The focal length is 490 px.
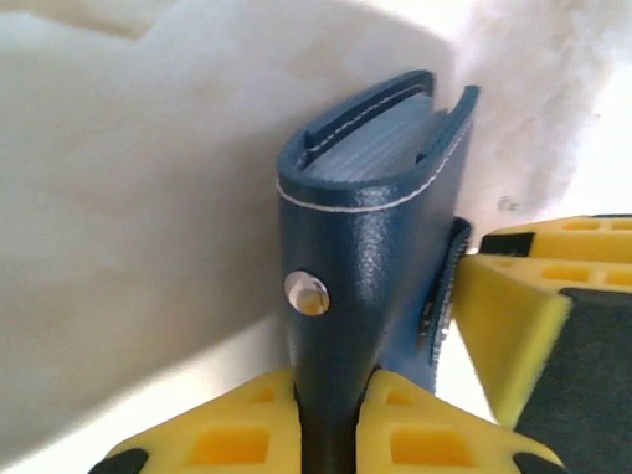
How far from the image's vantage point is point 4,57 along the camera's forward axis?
6.4cm

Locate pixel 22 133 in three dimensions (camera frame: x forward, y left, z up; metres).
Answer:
(0.069, 0.041, 0.015)

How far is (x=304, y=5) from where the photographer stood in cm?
9.0

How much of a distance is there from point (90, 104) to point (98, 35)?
0.033 ft

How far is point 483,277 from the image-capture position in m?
0.12

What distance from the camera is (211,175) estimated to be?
9.0cm

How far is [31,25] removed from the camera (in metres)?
0.07

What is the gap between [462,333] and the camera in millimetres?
126

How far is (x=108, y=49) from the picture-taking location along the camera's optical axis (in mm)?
72

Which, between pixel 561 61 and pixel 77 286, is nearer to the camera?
pixel 77 286

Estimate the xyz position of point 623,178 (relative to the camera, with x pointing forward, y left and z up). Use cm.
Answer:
(24.4, -15.8, 3.0)

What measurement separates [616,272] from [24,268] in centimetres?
11.5

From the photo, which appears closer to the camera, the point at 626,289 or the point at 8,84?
the point at 8,84

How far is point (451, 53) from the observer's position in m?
0.12

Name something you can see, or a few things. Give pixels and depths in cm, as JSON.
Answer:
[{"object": "dark blue card holder", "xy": [365, 256], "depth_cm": 6.6}]

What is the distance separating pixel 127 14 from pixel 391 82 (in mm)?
57

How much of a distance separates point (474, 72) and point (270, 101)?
0.07 meters

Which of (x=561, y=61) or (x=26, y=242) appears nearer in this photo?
(x=26, y=242)
